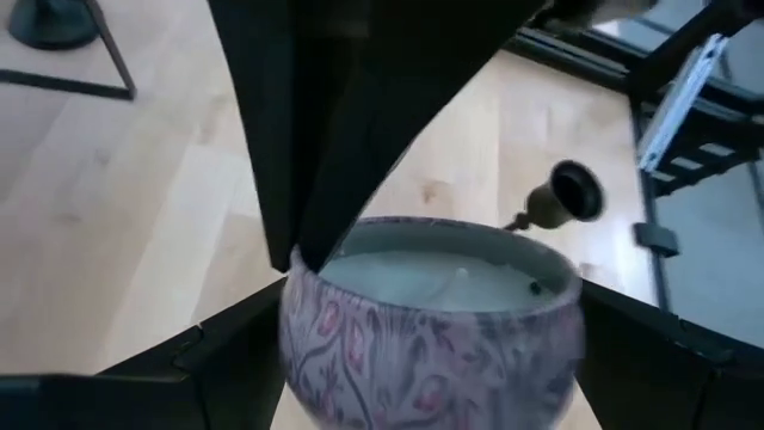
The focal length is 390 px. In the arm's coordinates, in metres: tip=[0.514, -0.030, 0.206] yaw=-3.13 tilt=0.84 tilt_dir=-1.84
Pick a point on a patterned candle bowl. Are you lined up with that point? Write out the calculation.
Patterned candle bowl: at (399, 364)
Where the gripper would land, going straight down: (421, 286)
Offset right in the image ≈ -0.020 m
Offset up in the image ≈ -0.025 m
Image right, in the arm's axes = (cos(yaw), sin(yaw)) = (cos(-3.13), sin(-3.13)) = (-1.000, -0.012)
Image up, in the arm's axes = (-sin(yaw), cos(yaw)) = (0.012, -1.000)
Move = offset right · image right + offset up · image up = -0.020 · (-1.000, -0.012) + (-0.025) · (0.012, -1.000) = (0.020, 0.025) m
Goal = tip + move = (0.514, -0.030) + (0.020, 0.025) = (0.534, -0.005) m
Length of the move = √(0.020² + 0.025²) = 0.032 m
Lined up (within 0.02 m)? 0.032 ≥ 0.02, so no
